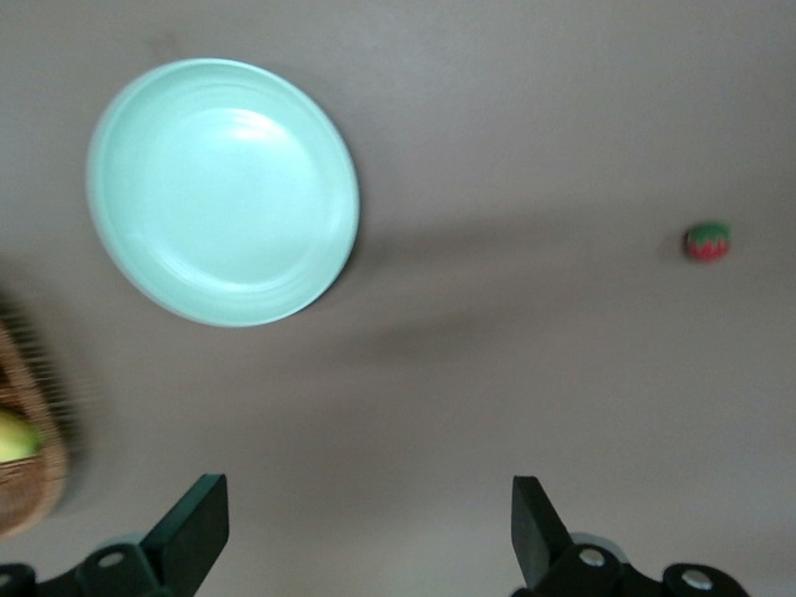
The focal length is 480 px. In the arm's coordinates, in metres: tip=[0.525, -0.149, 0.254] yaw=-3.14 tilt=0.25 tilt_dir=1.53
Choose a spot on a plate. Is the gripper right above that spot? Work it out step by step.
Plate: at (223, 194)
Where the gripper would land: (392, 276)
Error right in the picture: about -0.132 m
Error up in the picture: about 0.071 m
Picture right, in the arm's axes = (cos(yaw), sin(yaw)) = (cos(-3.14), sin(-3.14)) = (-1.000, -0.002)
Picture up, in the arm's axes = (-sin(yaw), cos(yaw)) = (0.002, -1.000)
Move = error right * picture right + error up * picture up = -0.132 * (-1.000, -0.002) + 0.071 * (0.002, -1.000) = (0.132, -0.071) m
Goal = tip + move = (0.525, -0.149) + (0.132, -0.071) = (0.657, -0.220) m
Length of the move = sqrt(0.132^2 + (-0.071)^2) = 0.150 m
Lined up (within 0.02 m)? 0.150 >= 0.02, so no
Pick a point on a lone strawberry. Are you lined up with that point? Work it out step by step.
Lone strawberry: at (707, 241)
Where the gripper would land: (392, 276)
Error right in the picture: about 0.250 m
Error up in the picture: about 0.031 m
Picture right, in the arm's axes = (cos(yaw), sin(yaw)) = (cos(-3.14), sin(-3.14)) = (-1.000, -0.002)
Picture up, in the arm's axes = (-sin(yaw), cos(yaw)) = (0.002, -1.000)
Move = error right * picture right + error up * picture up = 0.250 * (-1.000, -0.002) + 0.031 * (0.002, -1.000) = (-0.250, -0.032) m
Goal = tip + move = (0.525, -0.149) + (-0.250, -0.032) = (0.275, -0.181) m
Length of the move = sqrt((-0.250)^2 + (-0.032)^2) = 0.252 m
Lined up (within 0.02 m)? 0.252 >= 0.02, so no
